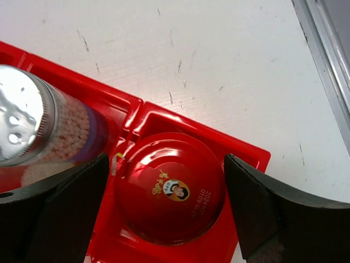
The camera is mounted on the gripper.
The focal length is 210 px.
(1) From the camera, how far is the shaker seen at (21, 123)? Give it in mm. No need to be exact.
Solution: about 116 mm
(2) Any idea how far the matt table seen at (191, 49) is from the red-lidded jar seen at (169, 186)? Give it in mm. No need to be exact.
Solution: about 209 mm
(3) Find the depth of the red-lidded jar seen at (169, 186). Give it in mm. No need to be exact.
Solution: about 121 mm
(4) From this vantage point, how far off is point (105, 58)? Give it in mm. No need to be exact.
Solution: about 278 mm
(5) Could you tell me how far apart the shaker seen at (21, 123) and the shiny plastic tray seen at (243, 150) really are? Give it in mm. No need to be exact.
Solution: about 159 mm
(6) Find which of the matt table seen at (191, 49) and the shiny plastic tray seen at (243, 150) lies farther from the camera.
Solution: the matt table
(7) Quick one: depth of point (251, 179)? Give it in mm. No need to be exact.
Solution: about 97 mm
